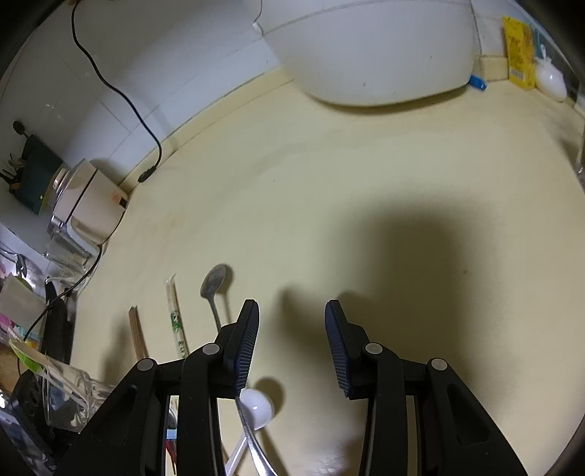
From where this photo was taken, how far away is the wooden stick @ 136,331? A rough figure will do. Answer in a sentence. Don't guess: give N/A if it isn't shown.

The wooden stick @ 136,331 lies at roughly 204mm from the camera.

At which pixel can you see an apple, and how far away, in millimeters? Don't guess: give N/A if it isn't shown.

N/A

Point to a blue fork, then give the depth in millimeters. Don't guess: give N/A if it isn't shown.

N/A

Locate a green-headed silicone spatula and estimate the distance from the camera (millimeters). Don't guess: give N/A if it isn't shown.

N/A

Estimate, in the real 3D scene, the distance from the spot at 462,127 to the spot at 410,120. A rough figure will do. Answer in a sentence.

Measured in 3D, the distance from the spot at 462,127 to the spot at 410,120 is 57mm.

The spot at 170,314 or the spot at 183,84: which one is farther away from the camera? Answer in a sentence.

Of the spot at 170,314 and the spot at 183,84, the more distant from the viewpoint is the spot at 183,84.

